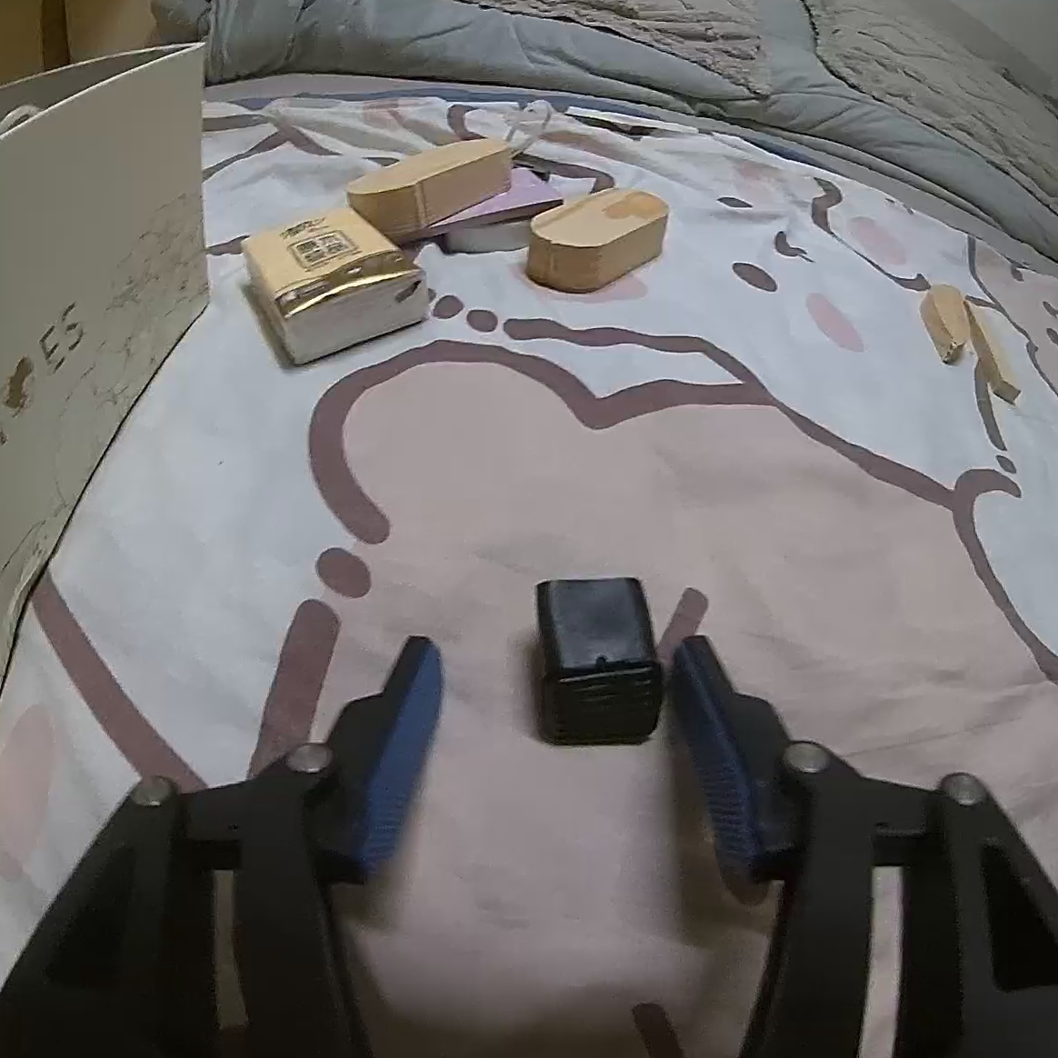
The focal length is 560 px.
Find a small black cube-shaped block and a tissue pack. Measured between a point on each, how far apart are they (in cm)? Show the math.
Small black cube-shaped block: pixel (599, 673), depth ≈ 10.6 cm
Tissue pack: pixel (335, 281), depth ≈ 17.1 cm
Difference in the image plane ≈ 13.9 cm
Depth difference = 17.1 - 10.6 = 6.5 cm
Straight-line distance = √(difference in the image plane² + depth difference²) = √(13.9² + 6.5²) = 15.3 cm
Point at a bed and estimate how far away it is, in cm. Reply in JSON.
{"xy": [739, 468], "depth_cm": 17.0}
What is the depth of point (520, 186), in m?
0.25
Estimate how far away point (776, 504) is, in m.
0.16
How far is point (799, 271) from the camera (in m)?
0.27
